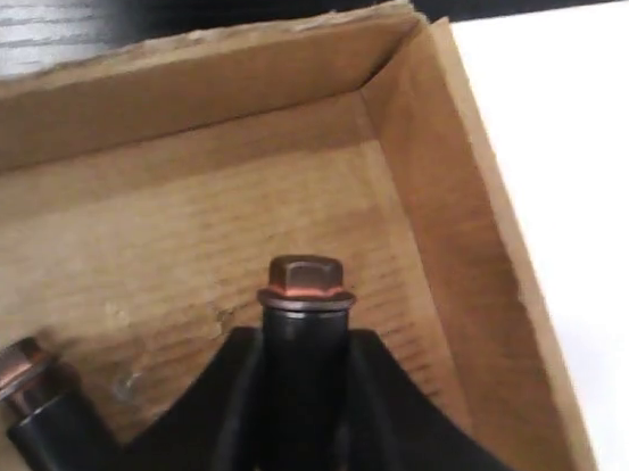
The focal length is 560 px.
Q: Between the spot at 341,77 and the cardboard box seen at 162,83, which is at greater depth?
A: The spot at 341,77.
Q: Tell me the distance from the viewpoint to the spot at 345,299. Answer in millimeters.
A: 108 mm.
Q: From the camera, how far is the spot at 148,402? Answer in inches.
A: 6.2 in.
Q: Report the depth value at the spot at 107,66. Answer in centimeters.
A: 12.2 cm.
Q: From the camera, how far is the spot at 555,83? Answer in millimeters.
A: 204 mm.
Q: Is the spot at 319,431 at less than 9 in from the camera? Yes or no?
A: Yes.
